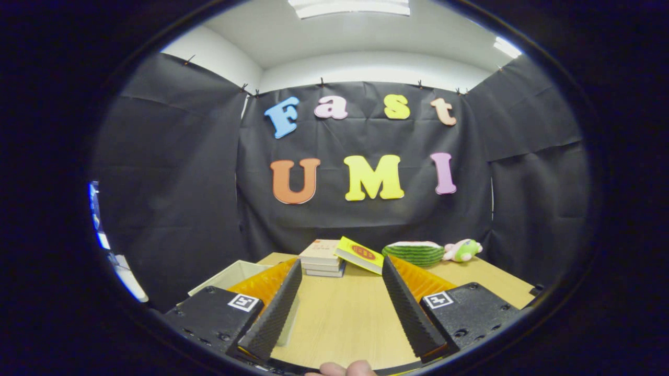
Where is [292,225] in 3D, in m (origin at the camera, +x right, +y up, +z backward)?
(-0.304, -0.219, -1.024)

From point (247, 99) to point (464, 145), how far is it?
5.895 feet

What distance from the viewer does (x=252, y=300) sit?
6.6 cm

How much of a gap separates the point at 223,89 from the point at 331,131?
1.029 metres

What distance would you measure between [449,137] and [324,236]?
1.115 metres

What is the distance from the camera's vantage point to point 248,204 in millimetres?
1079

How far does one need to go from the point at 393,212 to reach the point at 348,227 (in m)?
0.281

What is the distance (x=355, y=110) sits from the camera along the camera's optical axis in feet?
3.390

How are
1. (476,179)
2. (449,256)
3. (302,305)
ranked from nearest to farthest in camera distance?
1. (302,305)
2. (449,256)
3. (476,179)

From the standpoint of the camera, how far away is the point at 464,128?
2.983 ft

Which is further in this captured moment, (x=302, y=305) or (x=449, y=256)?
(x=449, y=256)

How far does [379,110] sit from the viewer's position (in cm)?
100.9

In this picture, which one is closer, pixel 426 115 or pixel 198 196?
pixel 198 196

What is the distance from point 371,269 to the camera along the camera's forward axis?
641mm

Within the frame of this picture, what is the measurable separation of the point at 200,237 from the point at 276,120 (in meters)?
1.065

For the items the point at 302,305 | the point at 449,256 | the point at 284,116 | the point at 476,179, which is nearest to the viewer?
the point at 302,305

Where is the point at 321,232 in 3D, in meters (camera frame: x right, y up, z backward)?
(-0.119, -0.256, -0.996)

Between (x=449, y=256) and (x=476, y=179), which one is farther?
(x=476, y=179)

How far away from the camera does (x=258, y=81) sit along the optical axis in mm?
1239

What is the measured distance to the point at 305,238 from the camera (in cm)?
100.8

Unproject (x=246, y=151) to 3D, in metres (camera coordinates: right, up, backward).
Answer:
(-0.684, 0.356, -1.069)

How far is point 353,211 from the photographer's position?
3.223ft

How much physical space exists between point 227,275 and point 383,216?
84.1 cm
